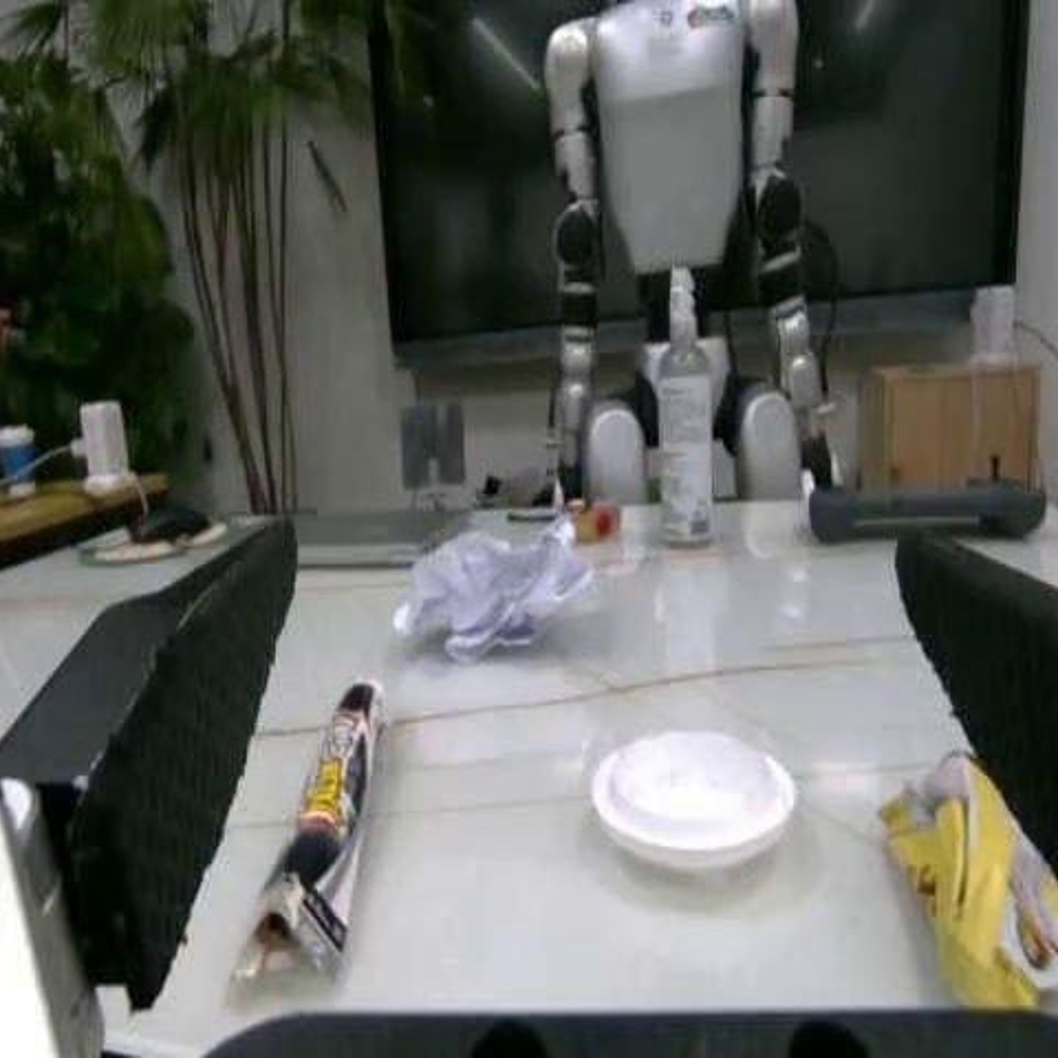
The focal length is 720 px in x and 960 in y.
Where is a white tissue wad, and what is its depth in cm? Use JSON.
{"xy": [488, 589], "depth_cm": 56.9}
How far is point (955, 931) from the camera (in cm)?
24.8
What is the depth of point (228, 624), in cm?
9.7
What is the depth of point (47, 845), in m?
0.069
